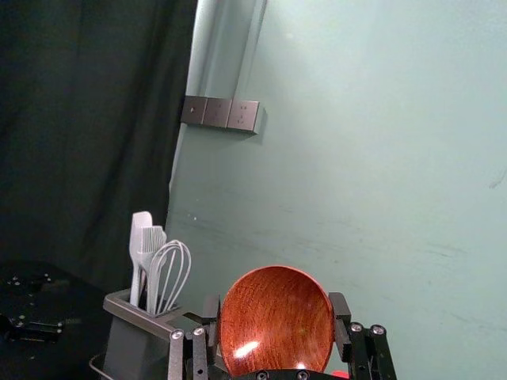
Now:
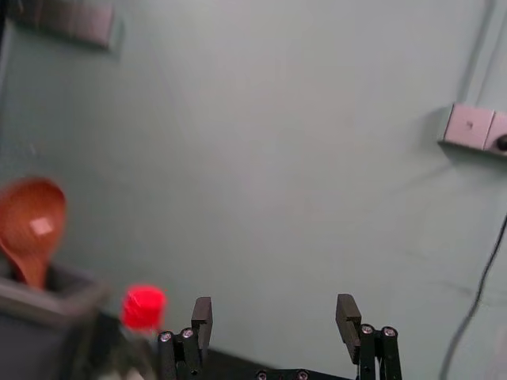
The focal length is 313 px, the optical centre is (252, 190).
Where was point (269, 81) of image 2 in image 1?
[404, 145]
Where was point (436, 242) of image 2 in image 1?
out of view
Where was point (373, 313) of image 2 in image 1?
out of view
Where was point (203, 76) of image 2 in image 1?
[337, 147]
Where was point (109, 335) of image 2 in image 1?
out of view
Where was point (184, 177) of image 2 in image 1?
[324, 241]
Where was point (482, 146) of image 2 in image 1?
out of view
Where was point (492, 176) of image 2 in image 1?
out of view
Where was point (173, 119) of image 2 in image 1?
[311, 187]
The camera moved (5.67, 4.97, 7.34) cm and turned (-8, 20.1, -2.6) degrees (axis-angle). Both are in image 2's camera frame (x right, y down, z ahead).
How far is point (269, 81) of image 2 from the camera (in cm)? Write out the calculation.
In image 1: (404, 145)
Lens distortion: small
Without the rotation = (404, 145) rotated by (8, -20.1, 2.6) degrees = (289, 110)
Disparity in y = 110 - 81 = 29 px
Pixels from centre = 110 - 190 = -80 px
Depth = (focal length * move down - pixels from centre * move ahead) / disparity = (313 * 4.97 - (-80) * 7.34) / 29 = (1555.61 - (-587.2)) / 29 = 2142.81 / 29 = 73.9 cm
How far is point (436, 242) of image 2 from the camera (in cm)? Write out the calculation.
In image 1: out of view, so can't triangulate
Estimated depth: about 73.6 cm
